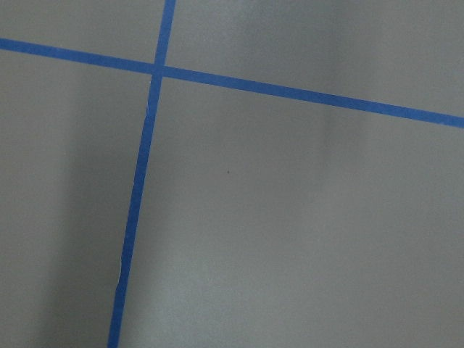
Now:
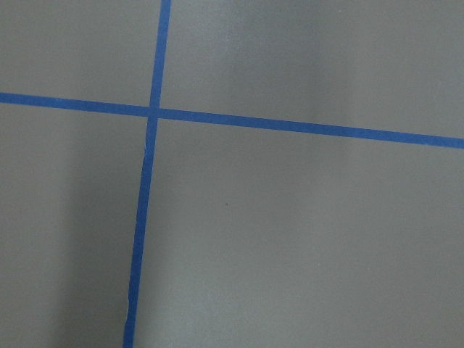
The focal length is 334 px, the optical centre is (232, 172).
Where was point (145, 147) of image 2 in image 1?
[147, 106]
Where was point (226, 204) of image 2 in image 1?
[228, 171]
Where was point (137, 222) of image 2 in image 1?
[134, 184]
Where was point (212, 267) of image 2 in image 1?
[209, 236]
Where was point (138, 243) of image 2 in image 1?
[135, 206]
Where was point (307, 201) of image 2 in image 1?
[313, 174]
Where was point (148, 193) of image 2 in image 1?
[148, 154]
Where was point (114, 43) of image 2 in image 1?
out of view
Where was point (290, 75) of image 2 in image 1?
[305, 39]
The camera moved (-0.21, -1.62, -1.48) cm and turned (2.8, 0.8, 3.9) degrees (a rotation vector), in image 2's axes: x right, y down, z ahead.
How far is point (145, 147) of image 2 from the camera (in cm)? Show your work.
Match in image 1: (147, 106)
Lens distortion: small
With the camera's turn undone = (147, 106) rotated by (-2.8, -0.8, -3.9) degrees = (139, 129)
Parallax in y = 129 − 147 = -18 px
Pixels from centre = 129 − 172 = -43 px
Depth = (focal length × move down − pixels from centre × move ahead) / parallax = (334 × (-1.62) − (-43) × (-1.48)) / (-18) = (-541.08 − 63.64) / (-18) = -604.72 / (-18) = 33.6 cm
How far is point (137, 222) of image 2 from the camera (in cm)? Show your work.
Match in image 1: (134, 184)
Lens distortion: small
With the camera's turn undone = (134, 184) rotated by (-2.8, -0.8, -3.9) degrees = (130, 207)
Parallax in y = 207 − 222 = -15 px
Pixels from centre = 207 − 172 = 35 px
Depth = (focal length × move down − pixels from centre × move ahead) / parallax = (334 × (-1.62) − 35 × (-1.48)) / (-15) = (-541.08 − (-51.8)) / (-15) = -489.28 / (-15) = 32.6 cm
